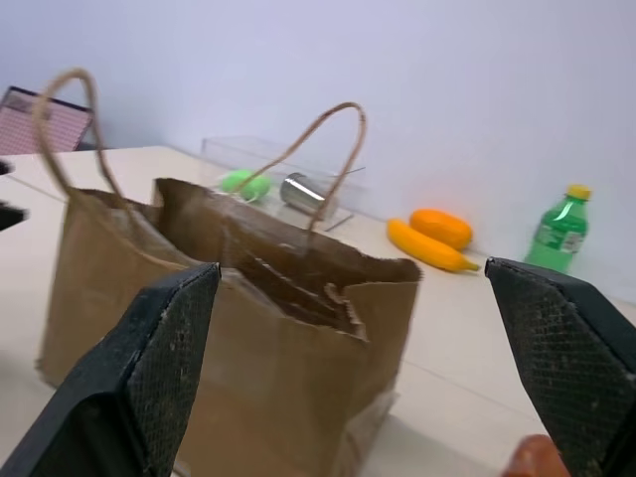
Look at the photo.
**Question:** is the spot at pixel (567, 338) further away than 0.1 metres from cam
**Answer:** no

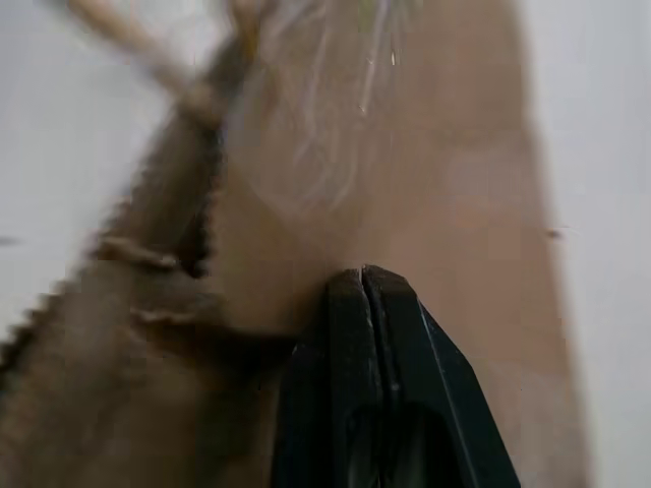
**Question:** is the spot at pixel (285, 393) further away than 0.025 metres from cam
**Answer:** yes

